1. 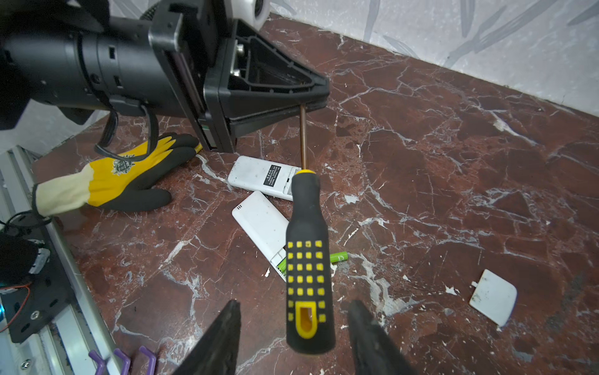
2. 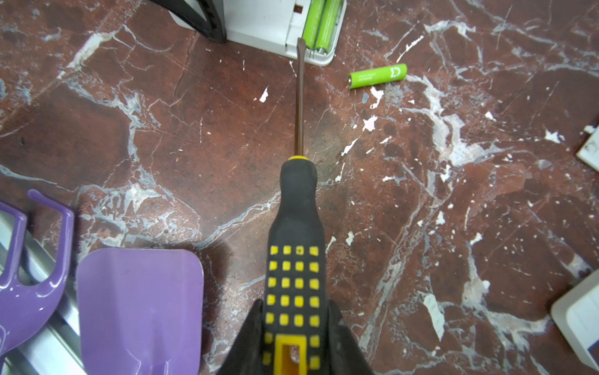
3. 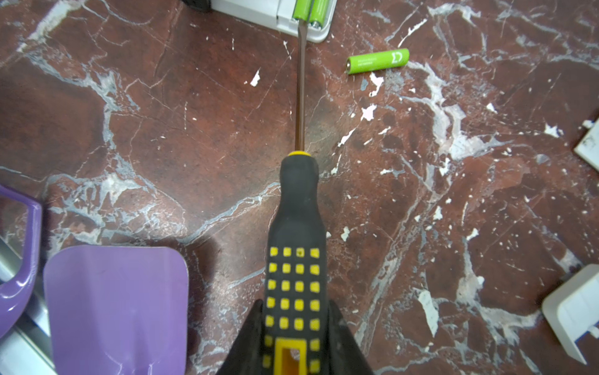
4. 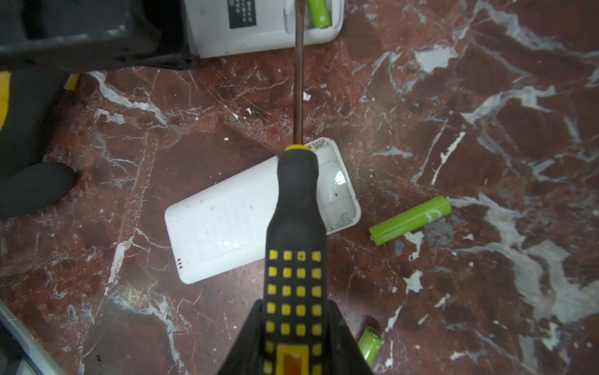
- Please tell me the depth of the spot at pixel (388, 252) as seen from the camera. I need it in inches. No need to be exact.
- ~5 in.
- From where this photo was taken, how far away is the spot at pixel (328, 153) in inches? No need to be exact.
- ~5 in.
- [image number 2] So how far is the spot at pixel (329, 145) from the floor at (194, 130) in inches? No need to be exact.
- ~4 in.
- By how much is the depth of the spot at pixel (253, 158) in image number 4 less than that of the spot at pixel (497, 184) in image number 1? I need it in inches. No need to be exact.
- 6 in.
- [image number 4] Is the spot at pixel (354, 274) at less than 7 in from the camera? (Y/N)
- Y.
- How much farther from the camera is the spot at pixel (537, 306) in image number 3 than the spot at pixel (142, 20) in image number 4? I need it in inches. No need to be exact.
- 3 in.
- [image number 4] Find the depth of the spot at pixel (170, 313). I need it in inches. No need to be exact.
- ~6 in.
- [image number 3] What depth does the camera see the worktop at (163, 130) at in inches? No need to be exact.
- ~6 in.
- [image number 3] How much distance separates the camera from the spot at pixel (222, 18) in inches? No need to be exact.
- ~6 in.
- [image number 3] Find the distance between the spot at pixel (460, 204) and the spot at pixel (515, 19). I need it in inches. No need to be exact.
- ~6 in.
